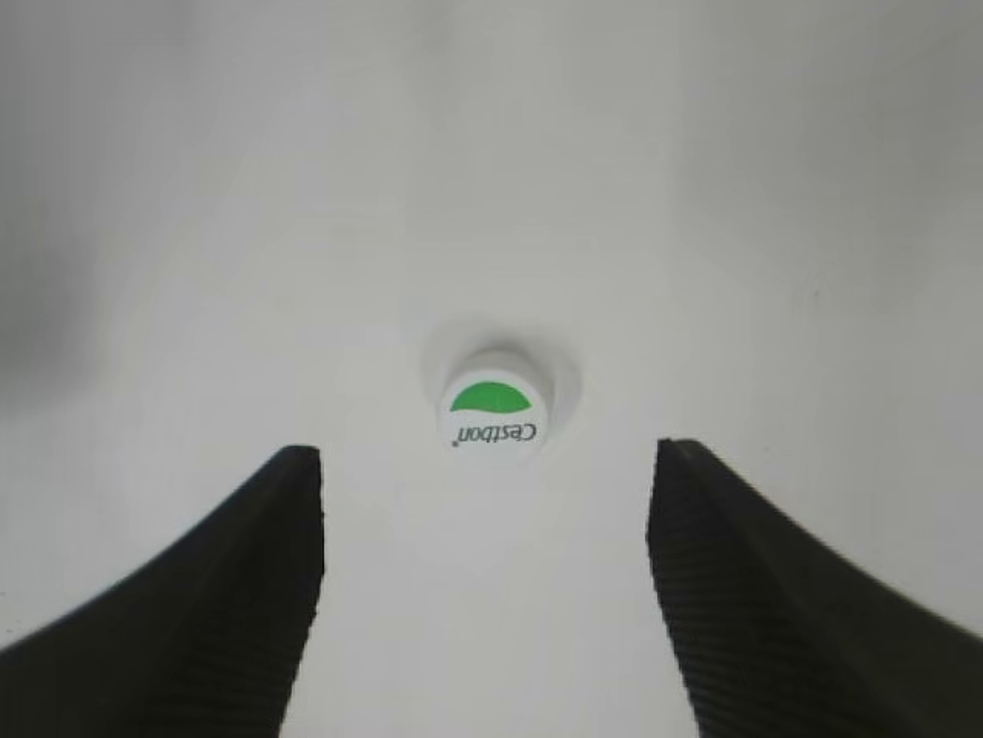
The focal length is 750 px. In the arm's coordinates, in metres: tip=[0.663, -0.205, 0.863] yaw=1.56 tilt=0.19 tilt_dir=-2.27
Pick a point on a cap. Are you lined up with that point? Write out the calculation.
Cap: pixel (495, 412)
Where the gripper would land: (520, 367)
Gap right in the image ≈ -0.006 m
Gap up in the image ≈ -0.011 m
Image right, in the arm's axes = (cos(yaw), sin(yaw)) = (cos(1.56), sin(1.56)) = (0.011, 1.000)
Image up, in the arm's axes = (-sin(yaw), cos(yaw)) = (-1.000, 0.011)
Move = gap right × image right + gap up × image up = -0.006 × (0.011, 1.000) + (-0.011) × (-1.000, 0.011) = (0.011, -0.006) m
Target = tip + move = (0.663, -0.205) + (0.011, -0.006) = (0.674, -0.211) m
Length of the move = √(0.011² + (-0.006)²) = 0.013 m
Lined up (within 0.02 m)? 0.013 < 0.02, so yes
